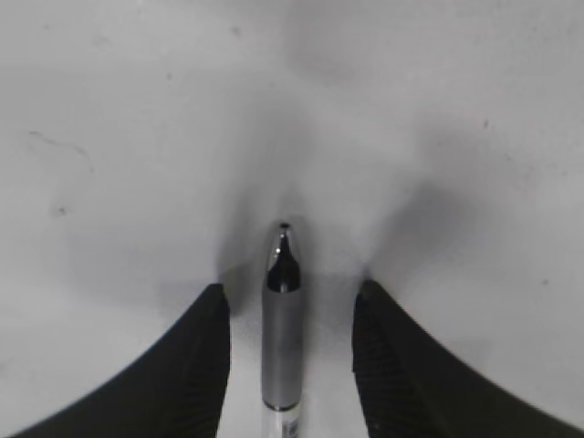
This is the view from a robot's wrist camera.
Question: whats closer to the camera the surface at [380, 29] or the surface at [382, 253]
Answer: The surface at [380, 29]

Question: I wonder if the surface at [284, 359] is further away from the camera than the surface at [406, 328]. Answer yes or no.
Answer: Yes

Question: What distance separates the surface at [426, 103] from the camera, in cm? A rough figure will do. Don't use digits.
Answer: Ten centimetres

